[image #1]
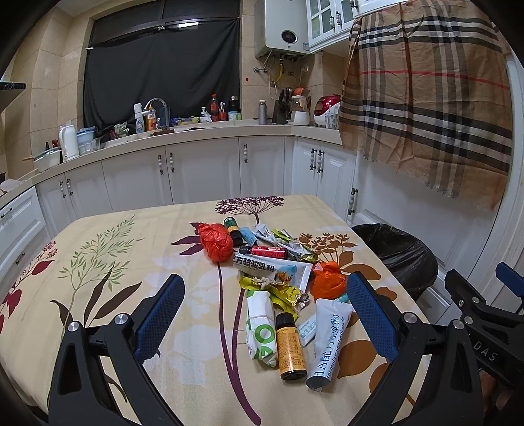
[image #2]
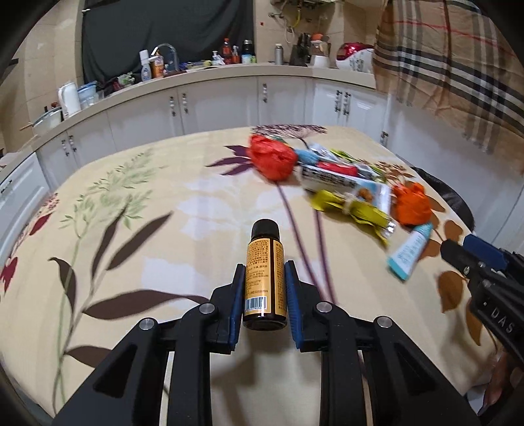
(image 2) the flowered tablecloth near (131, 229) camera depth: 181 mm.
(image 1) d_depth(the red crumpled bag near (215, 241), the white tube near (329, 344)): 137 mm.
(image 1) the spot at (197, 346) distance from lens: 171 mm.
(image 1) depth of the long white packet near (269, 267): 247 mm.
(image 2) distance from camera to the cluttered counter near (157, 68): 1051 mm.
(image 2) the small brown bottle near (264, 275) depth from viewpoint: 104 mm.
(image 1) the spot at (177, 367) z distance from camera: 144 mm.
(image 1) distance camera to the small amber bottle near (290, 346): 157 mm.
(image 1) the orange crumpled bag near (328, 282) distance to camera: 212 mm.
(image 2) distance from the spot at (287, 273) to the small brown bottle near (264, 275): 13 mm.
